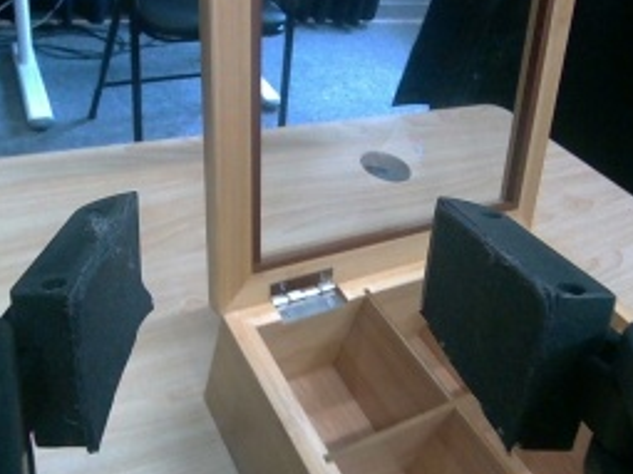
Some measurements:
The nearer to the camera, of the hinge at (309, 294) and the surface at (467, 217), is the surface at (467, 217).
The z-distance from the camera to the surface at (318, 284) is 11.2 inches.
Taking depth into account, the hinge at (309, 294) and the surface at (227, 140) are 3.8 inches apart.
